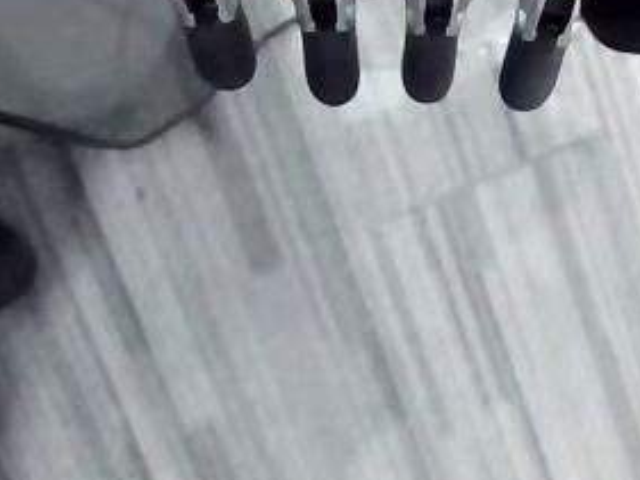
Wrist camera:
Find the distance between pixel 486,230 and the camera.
72.7 cm.
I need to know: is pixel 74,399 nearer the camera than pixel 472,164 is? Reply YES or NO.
YES.
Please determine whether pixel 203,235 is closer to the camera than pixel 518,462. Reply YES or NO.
YES.
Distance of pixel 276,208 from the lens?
65.5 cm.
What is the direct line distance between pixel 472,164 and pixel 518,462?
32.7 cm.
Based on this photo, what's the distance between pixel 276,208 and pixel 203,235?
7.2 cm.
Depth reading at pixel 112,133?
61.3 cm.
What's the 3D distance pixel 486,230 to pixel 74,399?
43.0 cm.
